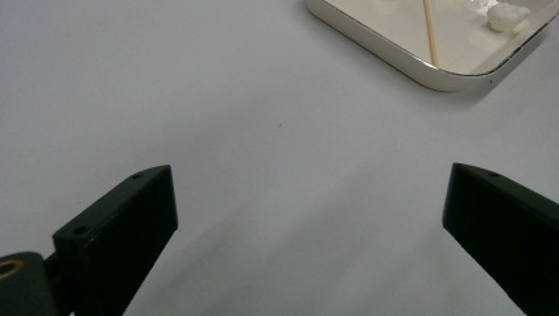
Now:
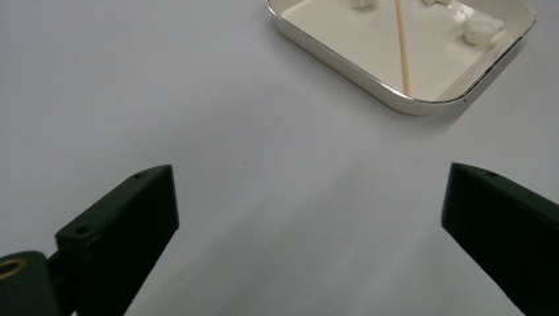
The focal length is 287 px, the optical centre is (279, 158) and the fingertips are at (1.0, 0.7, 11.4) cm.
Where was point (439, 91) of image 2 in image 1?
[466, 70]
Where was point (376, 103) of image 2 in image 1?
[406, 79]
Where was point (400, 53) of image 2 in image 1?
[427, 35]
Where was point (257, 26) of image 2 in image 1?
[289, 6]
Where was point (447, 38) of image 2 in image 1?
[473, 25]
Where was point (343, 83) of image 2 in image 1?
[372, 59]
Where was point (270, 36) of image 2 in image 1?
[302, 16]
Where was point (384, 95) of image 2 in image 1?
[414, 69]
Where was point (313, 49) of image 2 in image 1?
[344, 26]
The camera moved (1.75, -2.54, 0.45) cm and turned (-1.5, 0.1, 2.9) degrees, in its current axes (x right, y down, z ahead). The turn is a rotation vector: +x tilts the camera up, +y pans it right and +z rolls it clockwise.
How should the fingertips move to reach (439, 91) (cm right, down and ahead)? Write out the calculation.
In image 1: (466, 70)
Lens distortion: small
With the camera's turn undone = (466, 70) rotated by (1.5, -0.1, -2.9) degrees = (462, 52)
Disparity in y = 52 - 91 = -39 px
Pixels from centre = 52 - 158 = -106 px
Depth = (focal length × move down - pixels from centre × move ahead) / disparity = (287 × (-2.54) - (-106) × 0.45) / (-39) = (-728.98 - (-47.7)) / (-39) = -681.28 / (-39) = 17.5 cm
Right of the camera = (x - centre x) × depth / focal length = (439 - 279) × 17.5 / 287 = 9.8 cm
Down from the camera = (y - centre y) × depth / focal length = (91 - 158) × 17.5 / 287 = -4.1 cm
From the fingertips = (right, down, depth) - fingertips = (9.8, -4.1, 17.5) - (1.0, 0.7, 11.4) = (8.8, -4.8, 6.1) cm
Between the fingers? no
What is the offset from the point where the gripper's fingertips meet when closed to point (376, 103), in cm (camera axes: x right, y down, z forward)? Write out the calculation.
In image 1: (406, 79)
Lens distortion: small
With the camera's turn undone = (406, 79) rotated by (1.5, -0.1, -2.9) degrees = (402, 65)
Disparity in y = 65 - 103 = -38 px
Pixels from centre = 65 - 158 = -93 px
Depth = (focal length × move down - pixels from centre × move ahead) / disparity = (287 × (-2.54) - (-93) × 0.45) / (-38) = (-728.98 - (-41.85)) / (-38) = -687.13 / (-38) = 18.1 cm
Right of the camera = (x - centre x) × depth / focal length = (376 - 279) × 18.1 / 287 = 6.1 cm
Down from the camera = (y - centre y) × depth / focal length = (103 - 158) × 18.1 / 287 = -3.5 cm
From the fingertips = (right, down, depth) - fingertips = (6.1, -3.5, 18.1) - (1.0, 0.7, 11.4) = (5.1, -4.2, 6.7) cm
Between the fingers? no
